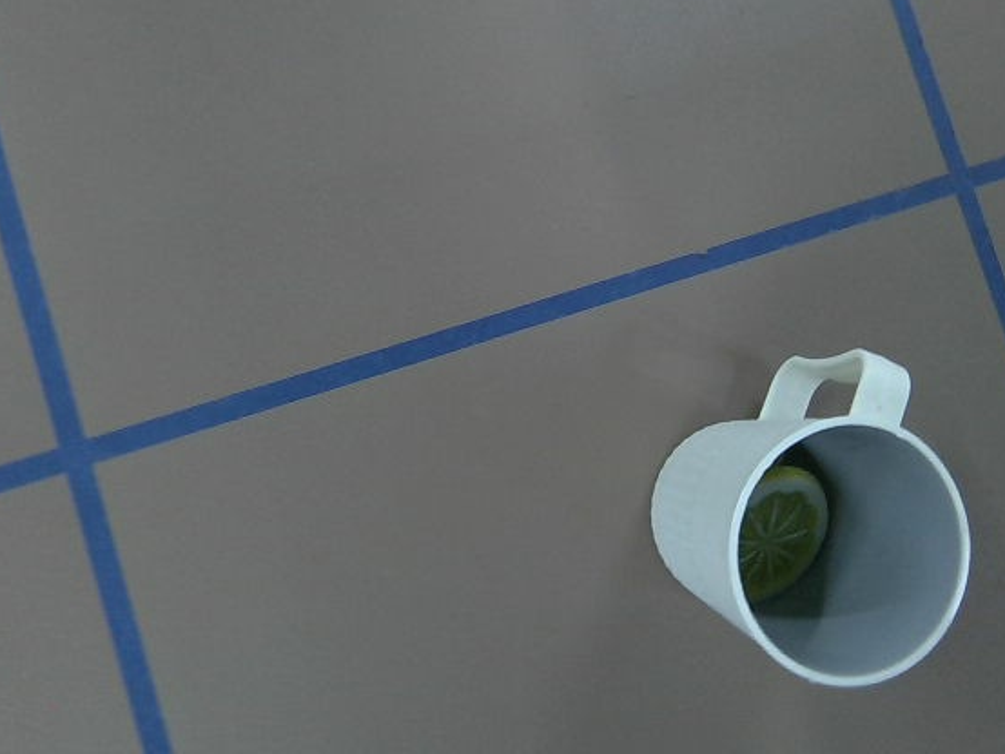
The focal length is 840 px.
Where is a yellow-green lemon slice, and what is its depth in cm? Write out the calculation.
Location: (782, 530)
Endpoints: (758, 604), (803, 470)
Span in pixels = sqrt((803 - 758)**2 + (604 - 470)**2) = 141 px
Actual span ~ 5.9 cm
Depth = focal length * actual span / span in pixels = 840 * 5.9 / 141 = 35.1 cm
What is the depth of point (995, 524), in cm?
38.4
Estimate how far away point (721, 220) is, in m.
0.378
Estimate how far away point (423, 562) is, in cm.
34.3
